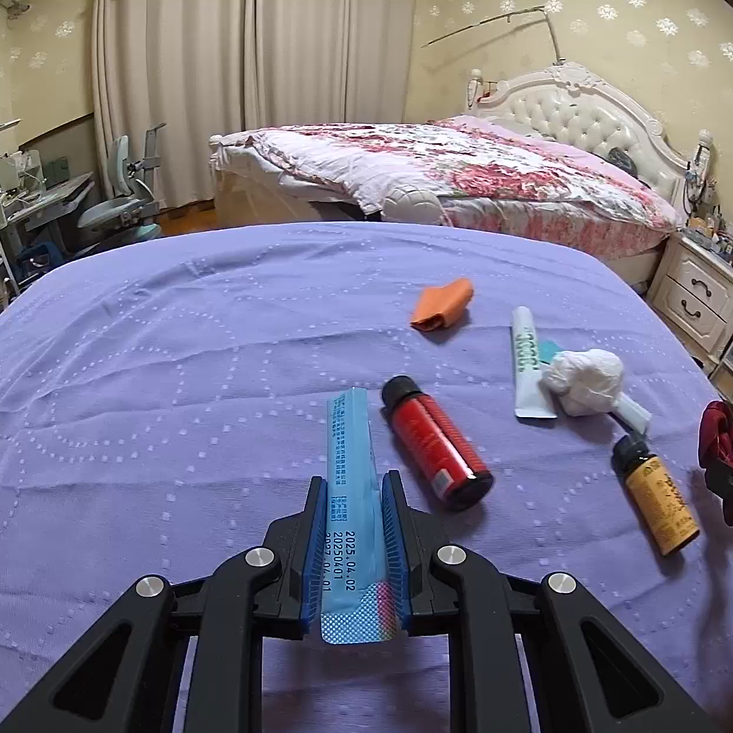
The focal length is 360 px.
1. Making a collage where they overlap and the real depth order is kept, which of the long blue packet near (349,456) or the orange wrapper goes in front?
the long blue packet
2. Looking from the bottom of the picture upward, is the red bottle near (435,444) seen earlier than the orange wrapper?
yes
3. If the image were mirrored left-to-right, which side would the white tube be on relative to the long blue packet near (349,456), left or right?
left
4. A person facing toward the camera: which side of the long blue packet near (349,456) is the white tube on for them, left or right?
left
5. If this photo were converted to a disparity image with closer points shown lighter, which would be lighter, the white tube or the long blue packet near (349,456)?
the long blue packet
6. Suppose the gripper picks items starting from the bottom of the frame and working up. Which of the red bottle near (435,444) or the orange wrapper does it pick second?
the orange wrapper
